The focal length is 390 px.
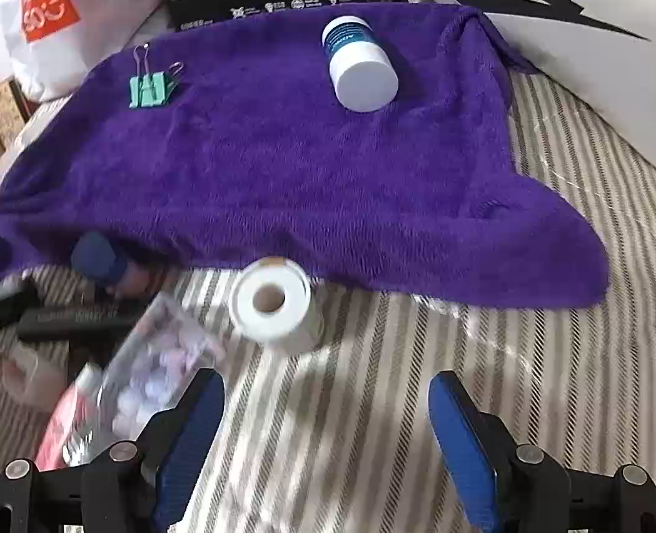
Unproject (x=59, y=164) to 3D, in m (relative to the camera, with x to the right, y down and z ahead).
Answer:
(-0.216, -0.084, 0.248)

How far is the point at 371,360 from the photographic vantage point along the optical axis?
0.14 m

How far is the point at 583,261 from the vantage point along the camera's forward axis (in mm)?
127

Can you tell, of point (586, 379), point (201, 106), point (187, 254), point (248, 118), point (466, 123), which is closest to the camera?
point (586, 379)

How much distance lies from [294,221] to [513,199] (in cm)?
7.7

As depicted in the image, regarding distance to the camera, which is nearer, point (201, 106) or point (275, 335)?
point (275, 335)

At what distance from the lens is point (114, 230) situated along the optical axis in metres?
0.16

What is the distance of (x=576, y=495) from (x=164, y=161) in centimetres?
25.6

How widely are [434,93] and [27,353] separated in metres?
0.26

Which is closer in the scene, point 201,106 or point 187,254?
point 187,254

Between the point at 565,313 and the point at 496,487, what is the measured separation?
98mm

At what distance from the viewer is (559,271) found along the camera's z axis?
126 mm

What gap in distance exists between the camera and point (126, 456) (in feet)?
0.22

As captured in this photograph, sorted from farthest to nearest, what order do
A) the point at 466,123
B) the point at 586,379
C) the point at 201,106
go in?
the point at 201,106 → the point at 466,123 → the point at 586,379

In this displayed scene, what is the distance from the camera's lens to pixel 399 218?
127 mm

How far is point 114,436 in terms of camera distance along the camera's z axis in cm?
12.2

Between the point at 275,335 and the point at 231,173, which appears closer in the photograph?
the point at 275,335

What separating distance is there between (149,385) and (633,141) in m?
0.28

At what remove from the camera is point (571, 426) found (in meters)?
0.11

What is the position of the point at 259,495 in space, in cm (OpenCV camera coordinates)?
(-2.5, 8.4, 12.2)

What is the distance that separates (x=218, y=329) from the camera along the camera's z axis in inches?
6.34

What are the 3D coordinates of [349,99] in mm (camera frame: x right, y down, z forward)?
(12, -94, 202)

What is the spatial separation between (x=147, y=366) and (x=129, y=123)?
22.0 centimetres
